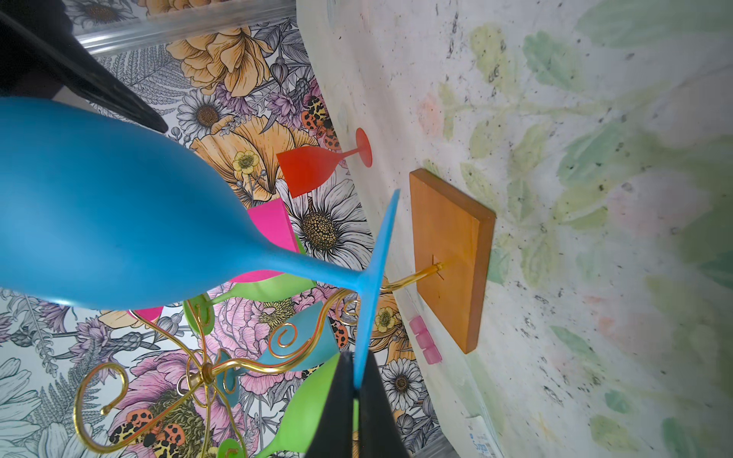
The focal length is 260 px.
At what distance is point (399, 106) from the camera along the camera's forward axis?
34.1 cm

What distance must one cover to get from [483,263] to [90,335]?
0.843m

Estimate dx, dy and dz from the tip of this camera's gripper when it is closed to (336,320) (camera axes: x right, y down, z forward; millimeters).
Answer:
(-61, 198, 597)

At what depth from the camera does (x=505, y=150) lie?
20.7cm

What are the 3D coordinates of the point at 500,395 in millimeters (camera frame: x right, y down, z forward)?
(189, 218, 343)

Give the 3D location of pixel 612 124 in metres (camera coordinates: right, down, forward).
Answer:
(0.135, -0.048, 0.137)

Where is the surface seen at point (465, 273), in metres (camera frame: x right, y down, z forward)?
(0.118, 0.053, 0.283)

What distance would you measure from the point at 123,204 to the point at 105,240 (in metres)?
0.013

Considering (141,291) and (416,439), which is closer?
(416,439)

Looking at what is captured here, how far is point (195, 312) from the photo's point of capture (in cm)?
35.7

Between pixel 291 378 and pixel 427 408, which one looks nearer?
pixel 291 378

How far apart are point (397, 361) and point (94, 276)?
0.742m

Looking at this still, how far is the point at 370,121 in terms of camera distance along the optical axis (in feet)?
1.469

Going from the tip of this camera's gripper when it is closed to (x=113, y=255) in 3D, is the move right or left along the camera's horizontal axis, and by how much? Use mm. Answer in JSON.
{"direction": "left", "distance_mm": 91}

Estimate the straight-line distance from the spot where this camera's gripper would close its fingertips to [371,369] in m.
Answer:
0.014

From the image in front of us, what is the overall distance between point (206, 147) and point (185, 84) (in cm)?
16.2

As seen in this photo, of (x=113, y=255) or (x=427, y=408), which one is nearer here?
(x=113, y=255)

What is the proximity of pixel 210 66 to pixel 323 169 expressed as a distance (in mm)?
479

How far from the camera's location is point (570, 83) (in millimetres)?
148

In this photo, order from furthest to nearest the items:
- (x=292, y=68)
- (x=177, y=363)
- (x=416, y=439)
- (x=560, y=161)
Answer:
1. (x=292, y=68)
2. (x=177, y=363)
3. (x=560, y=161)
4. (x=416, y=439)

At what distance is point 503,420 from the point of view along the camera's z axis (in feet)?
1.172

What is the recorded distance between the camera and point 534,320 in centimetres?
23.8

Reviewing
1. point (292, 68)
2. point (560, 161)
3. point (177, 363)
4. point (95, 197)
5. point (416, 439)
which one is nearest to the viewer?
point (416, 439)

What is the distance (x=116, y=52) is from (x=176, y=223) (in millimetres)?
841

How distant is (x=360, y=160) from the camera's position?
57.4 centimetres

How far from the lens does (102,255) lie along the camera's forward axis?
94mm

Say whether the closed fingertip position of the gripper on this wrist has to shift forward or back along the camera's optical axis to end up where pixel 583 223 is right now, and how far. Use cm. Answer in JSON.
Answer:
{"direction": "forward", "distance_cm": 7.3}
